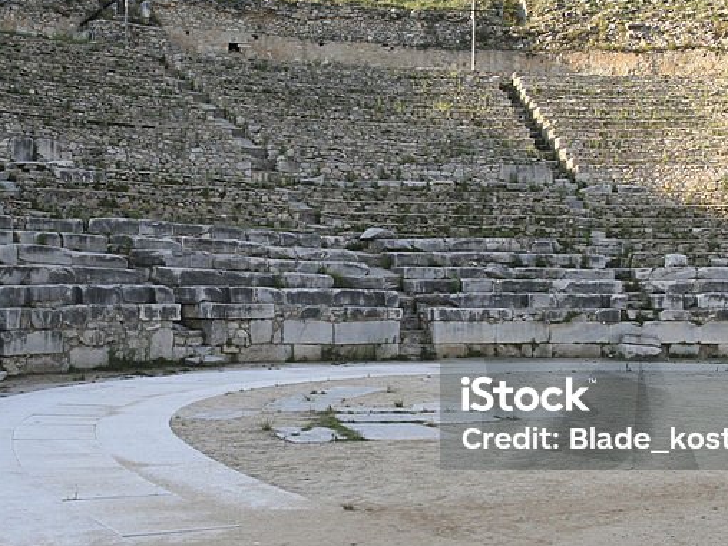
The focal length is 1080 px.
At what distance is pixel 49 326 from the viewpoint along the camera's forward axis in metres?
11.5

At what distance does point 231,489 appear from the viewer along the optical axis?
19.0 feet

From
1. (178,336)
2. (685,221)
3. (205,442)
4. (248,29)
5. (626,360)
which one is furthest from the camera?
(248,29)

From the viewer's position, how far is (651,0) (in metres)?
32.8

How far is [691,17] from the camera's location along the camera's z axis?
105 ft

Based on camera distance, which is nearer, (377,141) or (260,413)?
(260,413)

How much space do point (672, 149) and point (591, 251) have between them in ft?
17.8

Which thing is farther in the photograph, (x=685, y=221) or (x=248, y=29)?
(x=248, y=29)

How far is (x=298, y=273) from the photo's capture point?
1544 cm

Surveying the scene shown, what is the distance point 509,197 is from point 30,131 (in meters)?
8.69

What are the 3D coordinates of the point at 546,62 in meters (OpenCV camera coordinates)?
(5.27, -6.11, 31.46)

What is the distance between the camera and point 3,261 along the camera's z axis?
1216 cm

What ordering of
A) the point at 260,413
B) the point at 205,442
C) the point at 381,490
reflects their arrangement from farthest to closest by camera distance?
the point at 260,413 → the point at 205,442 → the point at 381,490

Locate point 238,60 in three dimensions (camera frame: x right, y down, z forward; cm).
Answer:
(-305, -516, 2594)

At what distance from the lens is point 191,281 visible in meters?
14.0

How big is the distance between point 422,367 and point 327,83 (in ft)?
42.0

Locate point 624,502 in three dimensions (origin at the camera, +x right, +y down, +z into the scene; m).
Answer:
(1.33, 1.17, 5.64)

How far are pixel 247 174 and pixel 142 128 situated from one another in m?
2.26

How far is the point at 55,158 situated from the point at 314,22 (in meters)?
13.9

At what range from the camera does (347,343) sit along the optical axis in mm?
14980

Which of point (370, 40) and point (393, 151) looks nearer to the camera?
point (393, 151)

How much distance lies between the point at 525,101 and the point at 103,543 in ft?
73.1

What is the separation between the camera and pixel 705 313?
16.9 metres
